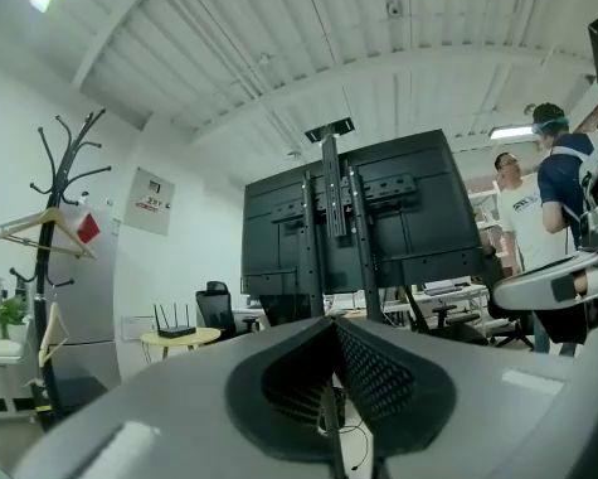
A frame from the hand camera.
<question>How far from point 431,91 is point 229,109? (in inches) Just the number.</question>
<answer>90.7</answer>
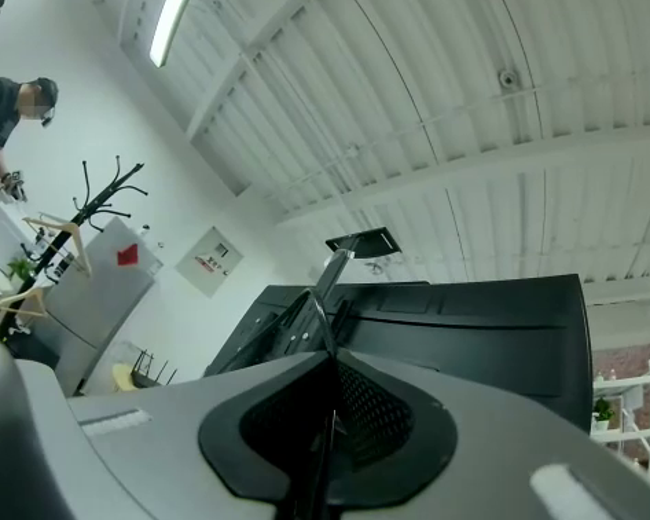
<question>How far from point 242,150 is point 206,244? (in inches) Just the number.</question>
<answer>43.1</answer>
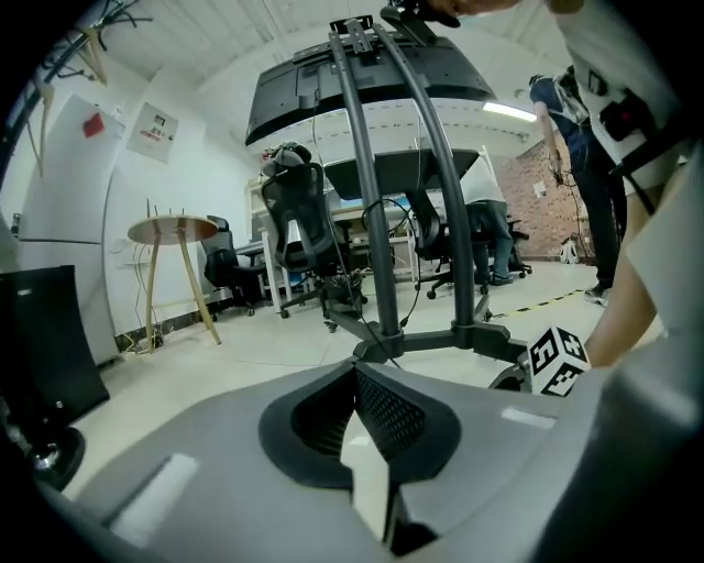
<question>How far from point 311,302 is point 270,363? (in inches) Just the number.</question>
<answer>42.9</answer>
